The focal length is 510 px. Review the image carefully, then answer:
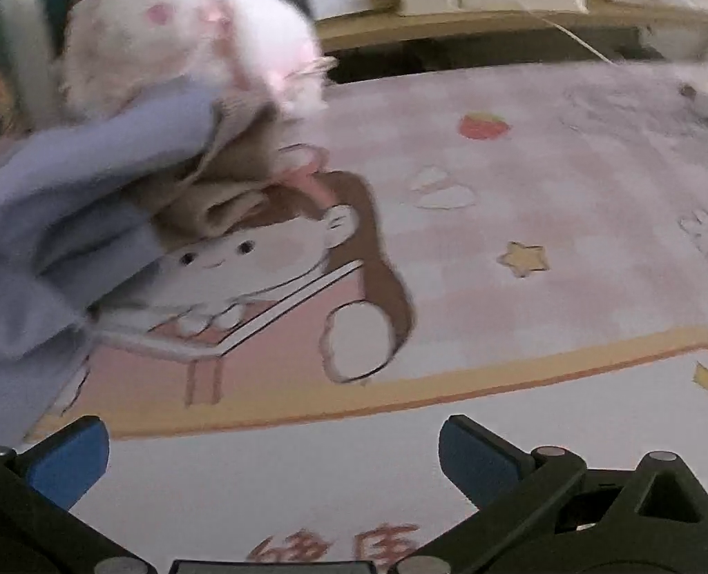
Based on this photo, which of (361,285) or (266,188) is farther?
(266,188)

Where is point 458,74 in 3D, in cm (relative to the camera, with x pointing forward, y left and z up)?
(41.1, -9.5, 18.0)

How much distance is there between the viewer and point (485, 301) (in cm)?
23.9

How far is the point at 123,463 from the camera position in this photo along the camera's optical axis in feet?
0.661

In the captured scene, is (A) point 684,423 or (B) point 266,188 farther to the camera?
(B) point 266,188

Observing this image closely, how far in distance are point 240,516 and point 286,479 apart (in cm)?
2.4

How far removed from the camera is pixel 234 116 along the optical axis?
0.268m

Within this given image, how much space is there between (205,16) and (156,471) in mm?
303

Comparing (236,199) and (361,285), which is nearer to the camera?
(361,285)

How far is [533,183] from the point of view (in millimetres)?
295

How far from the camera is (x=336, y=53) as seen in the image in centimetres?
44.4

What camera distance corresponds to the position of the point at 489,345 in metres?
0.221

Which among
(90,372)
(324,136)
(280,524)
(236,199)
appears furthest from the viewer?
(324,136)

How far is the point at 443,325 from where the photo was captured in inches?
9.14

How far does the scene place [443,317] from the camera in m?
0.236

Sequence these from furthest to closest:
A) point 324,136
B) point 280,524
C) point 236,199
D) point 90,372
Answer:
point 324,136, point 236,199, point 90,372, point 280,524

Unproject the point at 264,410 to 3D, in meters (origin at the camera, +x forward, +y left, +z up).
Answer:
(0.214, 0.038, -0.053)

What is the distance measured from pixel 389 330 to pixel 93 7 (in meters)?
0.337

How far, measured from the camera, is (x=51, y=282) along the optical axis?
9.88 inches

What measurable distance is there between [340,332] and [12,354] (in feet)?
0.521

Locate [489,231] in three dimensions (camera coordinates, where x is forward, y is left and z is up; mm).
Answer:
(272, -74, 30)

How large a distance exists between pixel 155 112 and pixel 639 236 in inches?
10.20

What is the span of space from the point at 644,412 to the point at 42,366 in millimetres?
284
